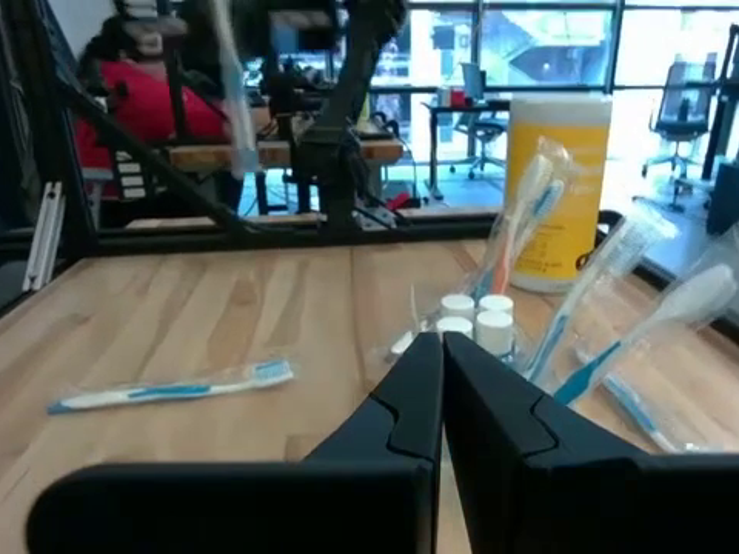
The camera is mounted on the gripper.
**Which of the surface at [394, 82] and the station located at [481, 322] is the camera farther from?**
The farther one is the surface at [394, 82].

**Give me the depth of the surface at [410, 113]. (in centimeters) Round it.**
429 cm, roughly.

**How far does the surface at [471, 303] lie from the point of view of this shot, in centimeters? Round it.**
That's 32 cm.

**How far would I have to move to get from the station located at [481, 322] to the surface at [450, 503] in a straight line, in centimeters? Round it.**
I get 11 cm.

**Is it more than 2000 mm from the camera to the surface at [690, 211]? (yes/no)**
Yes

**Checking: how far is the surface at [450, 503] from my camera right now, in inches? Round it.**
It's roughly 12 in from the lens.

